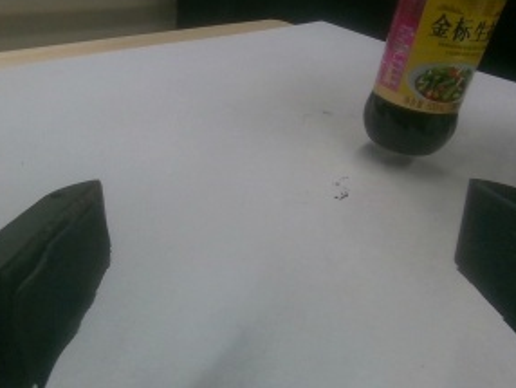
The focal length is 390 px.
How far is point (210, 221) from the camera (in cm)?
22.1
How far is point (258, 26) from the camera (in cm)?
70.0
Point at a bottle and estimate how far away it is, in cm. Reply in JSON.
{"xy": [430, 64], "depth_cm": 24.7}
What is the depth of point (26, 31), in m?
1.443
